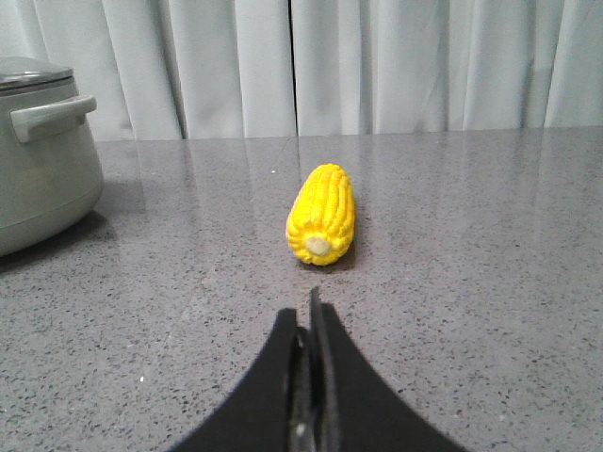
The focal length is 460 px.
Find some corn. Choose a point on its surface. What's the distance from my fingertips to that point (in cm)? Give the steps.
Where the fingertips would meet: at (310, 342), depth: about 11.7 cm
Corn: at (322, 214), depth: about 33.8 cm
Forward = object depth - fingertip depth = 33.8 - 11.7 = 22.1 cm
Right of the fingertips: about 1.5 cm
Down from the fingertips: about -3.3 cm
Straight-line distance = sqrt(forward^2 + right^2 + down^2) = sqrt(22.1^2 + 1.5^2 + (-3.3)^2) = 22.4 cm
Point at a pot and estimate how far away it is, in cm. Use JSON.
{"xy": [52, 118], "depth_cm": 35.9}
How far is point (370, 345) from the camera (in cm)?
26.4
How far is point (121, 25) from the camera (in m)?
0.725
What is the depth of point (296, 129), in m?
0.775
